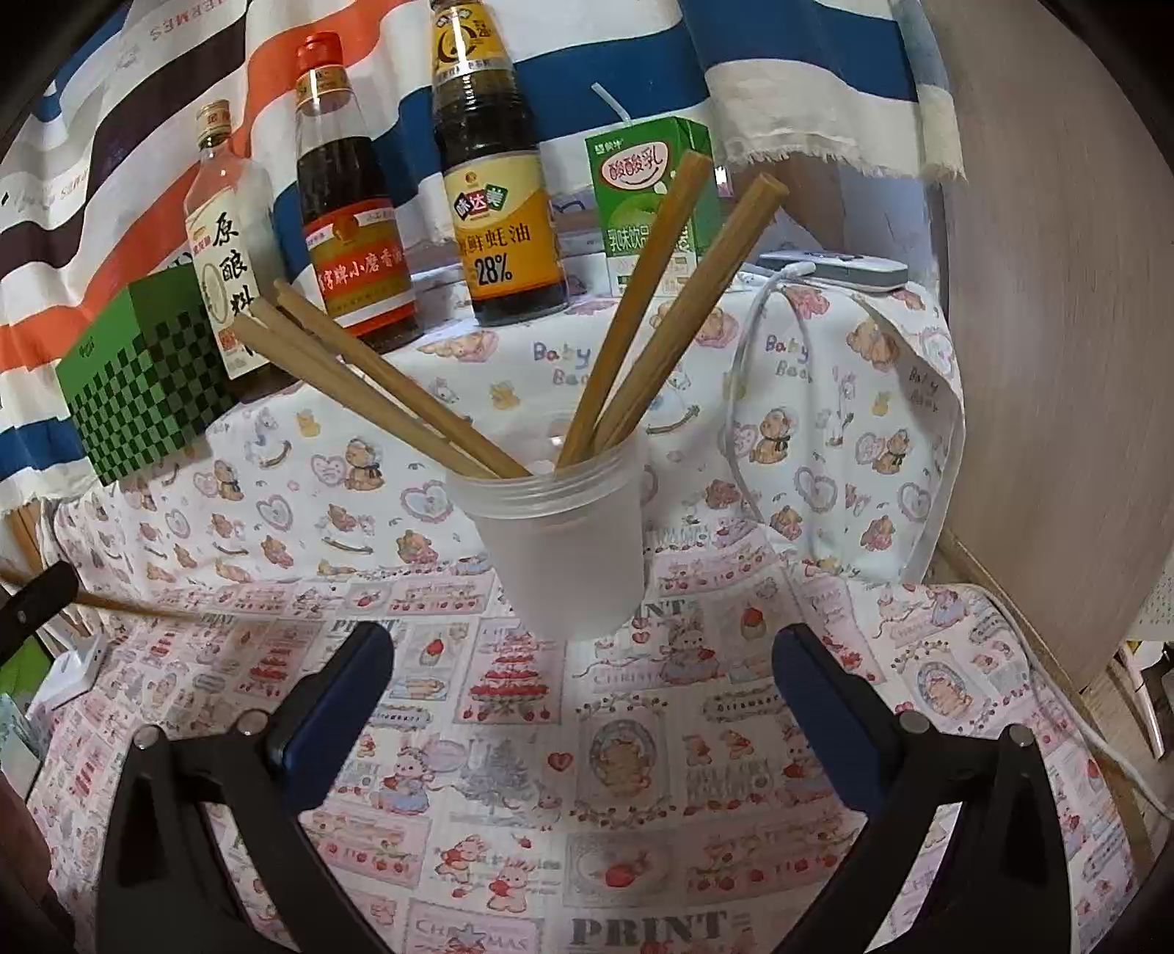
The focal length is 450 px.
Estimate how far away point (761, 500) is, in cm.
28.6
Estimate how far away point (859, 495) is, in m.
0.290
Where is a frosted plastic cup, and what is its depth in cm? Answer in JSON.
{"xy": [564, 538], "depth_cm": 18.8}
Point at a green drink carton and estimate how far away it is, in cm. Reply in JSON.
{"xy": [633, 160], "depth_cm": 20.0}
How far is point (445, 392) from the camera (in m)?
0.244
